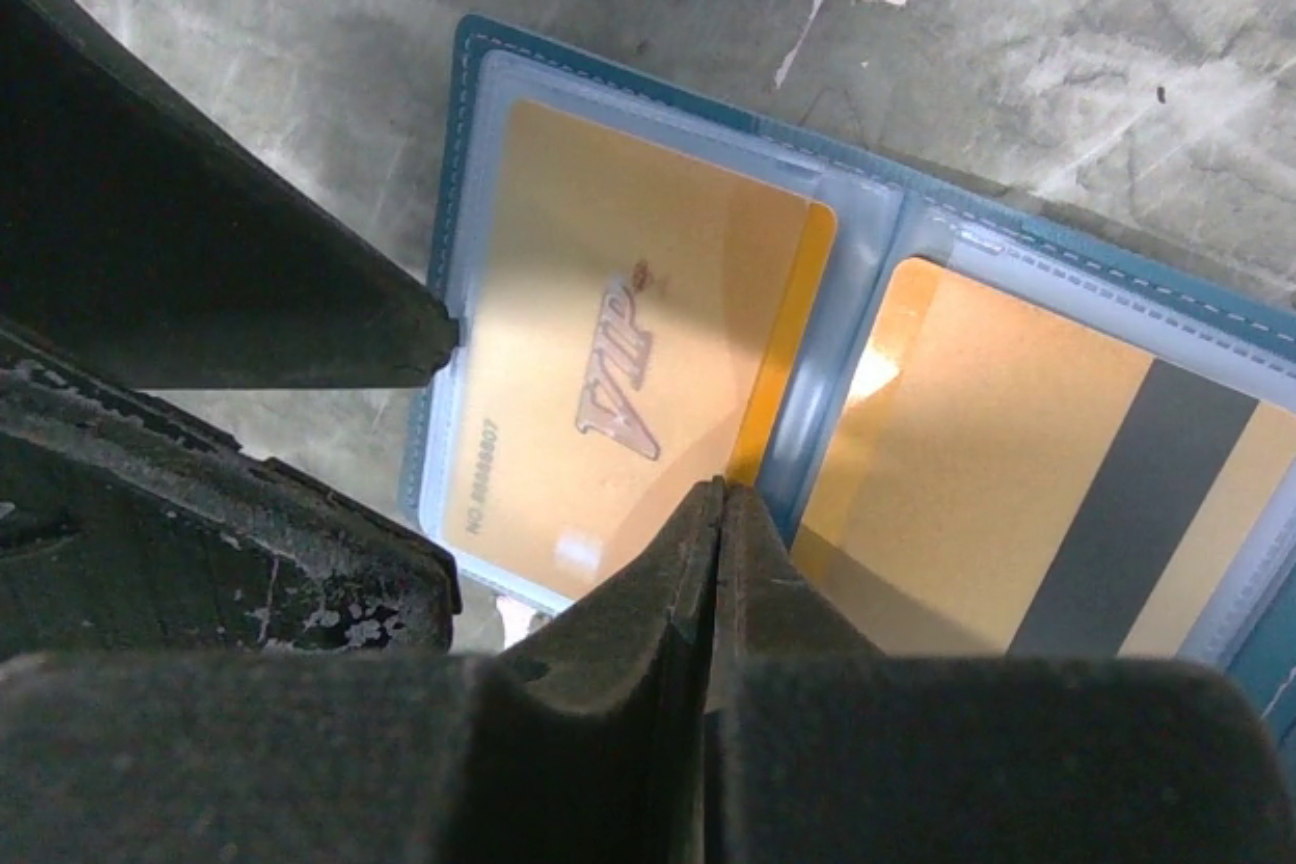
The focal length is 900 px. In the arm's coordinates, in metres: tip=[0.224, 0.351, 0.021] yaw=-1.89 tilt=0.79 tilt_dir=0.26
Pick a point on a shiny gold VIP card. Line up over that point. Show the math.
Shiny gold VIP card: pixel (1051, 472)
Going straight down, the gripper lands at: (751, 488)
Error right in the image ~ 0.052 m
Error up in the image ~ 0.014 m
Image right, in the arm's axes = (cos(yaw), sin(yaw)) = (cos(-1.89), sin(-1.89)) = (-0.314, -0.949)
Image up, in the arm's axes = (-sin(yaw), cos(yaw)) = (0.949, -0.314)
Move = error right * image right + error up * image up = 0.052 * (-0.314, -0.949) + 0.014 * (0.949, -0.314) = (-0.003, -0.054) m
Target = tip + move = (0.224, 0.351) + (-0.003, -0.054) = (0.221, 0.297) m
Length of the move = sqrt((-0.003)**2 + (-0.054)**2) = 0.054 m
Lined up already (within 0.02 m)? 0.054 >= 0.02, so no
